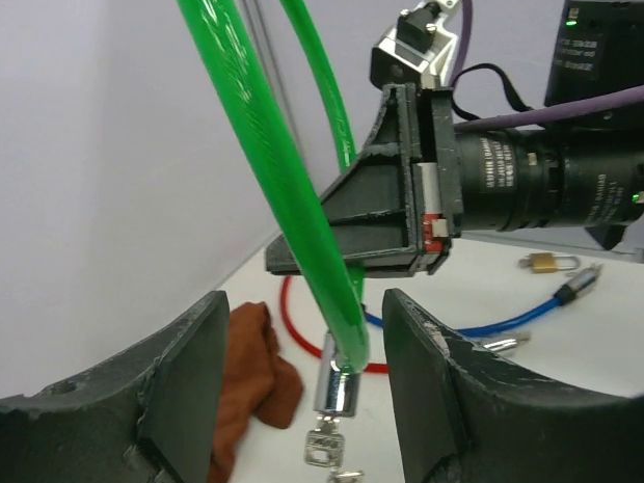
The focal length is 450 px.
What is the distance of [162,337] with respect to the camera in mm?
102

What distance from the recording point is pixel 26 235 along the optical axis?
59.8 cm

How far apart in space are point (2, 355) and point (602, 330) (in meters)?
0.778

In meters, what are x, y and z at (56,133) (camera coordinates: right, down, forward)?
(-0.369, -0.150, 0.612)

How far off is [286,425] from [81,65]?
22.24 inches

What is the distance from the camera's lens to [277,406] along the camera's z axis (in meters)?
0.567

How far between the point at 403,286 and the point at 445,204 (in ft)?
1.635

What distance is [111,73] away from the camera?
66.1cm

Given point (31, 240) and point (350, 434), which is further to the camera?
point (31, 240)

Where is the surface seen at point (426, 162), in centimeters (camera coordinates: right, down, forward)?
(5.5, -4.2, 23.8)

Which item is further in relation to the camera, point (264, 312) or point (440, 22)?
point (264, 312)

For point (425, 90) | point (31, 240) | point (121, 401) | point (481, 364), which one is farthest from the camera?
point (31, 240)

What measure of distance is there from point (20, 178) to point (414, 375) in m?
0.651

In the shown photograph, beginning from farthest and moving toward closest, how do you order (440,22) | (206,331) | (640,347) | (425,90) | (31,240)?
(31,240)
(640,347)
(440,22)
(425,90)
(206,331)

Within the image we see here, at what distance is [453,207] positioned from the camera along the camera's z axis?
0.223 meters

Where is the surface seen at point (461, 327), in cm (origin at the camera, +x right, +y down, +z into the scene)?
(18.8, 11.7, 61.0)

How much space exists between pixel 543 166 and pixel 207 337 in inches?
7.84

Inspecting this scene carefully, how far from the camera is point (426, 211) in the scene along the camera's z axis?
0.745ft

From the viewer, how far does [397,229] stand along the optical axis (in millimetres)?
237

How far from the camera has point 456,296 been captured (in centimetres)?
66.3

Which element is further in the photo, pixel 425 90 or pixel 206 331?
pixel 425 90

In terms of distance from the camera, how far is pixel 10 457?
0.045 meters

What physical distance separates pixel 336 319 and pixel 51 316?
64.7 centimetres
